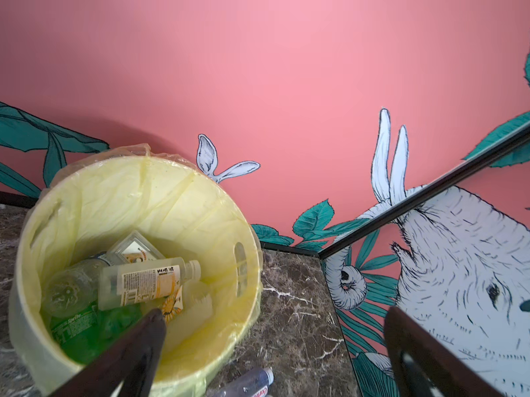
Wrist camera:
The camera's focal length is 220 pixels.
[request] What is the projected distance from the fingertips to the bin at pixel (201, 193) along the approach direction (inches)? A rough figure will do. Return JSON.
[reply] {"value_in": 11}
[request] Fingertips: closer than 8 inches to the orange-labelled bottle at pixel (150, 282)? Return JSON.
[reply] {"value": false}
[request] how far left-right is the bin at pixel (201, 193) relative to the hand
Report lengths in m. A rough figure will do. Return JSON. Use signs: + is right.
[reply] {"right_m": -0.12}
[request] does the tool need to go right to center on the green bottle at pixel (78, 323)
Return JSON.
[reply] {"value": false}
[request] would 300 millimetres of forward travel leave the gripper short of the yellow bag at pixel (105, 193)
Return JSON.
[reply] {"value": false}
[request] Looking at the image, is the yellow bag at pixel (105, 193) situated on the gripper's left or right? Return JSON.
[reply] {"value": "left"}
